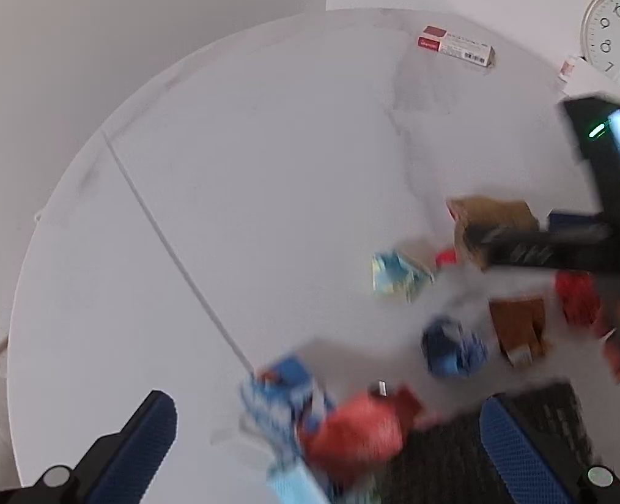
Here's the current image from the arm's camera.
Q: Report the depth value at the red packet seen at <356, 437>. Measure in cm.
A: Around 20.0 cm
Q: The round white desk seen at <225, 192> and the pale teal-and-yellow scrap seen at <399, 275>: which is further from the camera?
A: The round white desk
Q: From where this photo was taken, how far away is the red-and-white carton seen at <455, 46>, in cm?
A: Around 57.4 cm
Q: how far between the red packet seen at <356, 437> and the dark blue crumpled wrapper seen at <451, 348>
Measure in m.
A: Around 0.100 m
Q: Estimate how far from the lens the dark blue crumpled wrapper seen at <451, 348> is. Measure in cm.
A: Around 25.2 cm
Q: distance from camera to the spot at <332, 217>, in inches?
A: Around 14.0 in
